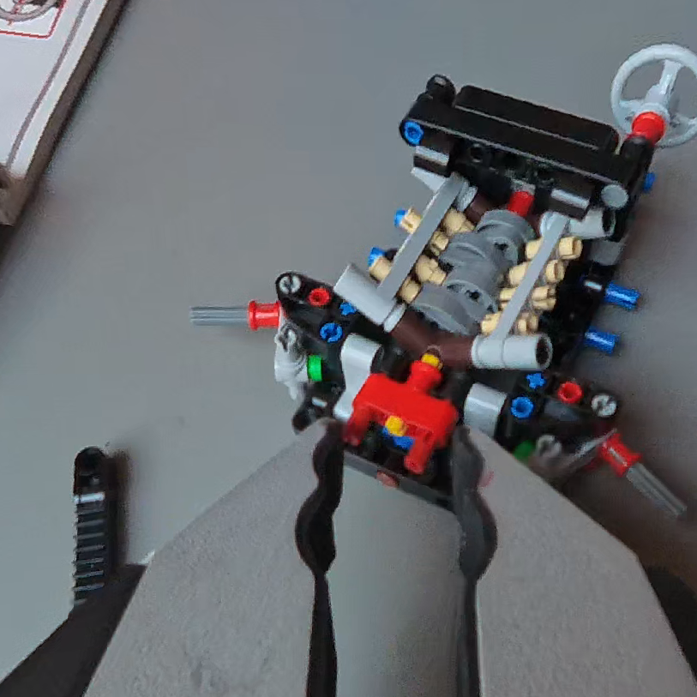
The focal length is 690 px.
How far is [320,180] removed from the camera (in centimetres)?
23.2

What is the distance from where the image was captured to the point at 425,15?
0.269 meters

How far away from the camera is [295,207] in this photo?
0.226 meters

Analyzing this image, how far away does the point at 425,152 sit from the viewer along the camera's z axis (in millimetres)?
169

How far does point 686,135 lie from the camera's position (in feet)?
0.562

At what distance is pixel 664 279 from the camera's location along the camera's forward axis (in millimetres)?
196

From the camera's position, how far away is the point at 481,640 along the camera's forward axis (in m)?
0.075

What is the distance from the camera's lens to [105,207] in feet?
0.773

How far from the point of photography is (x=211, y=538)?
9.7 cm
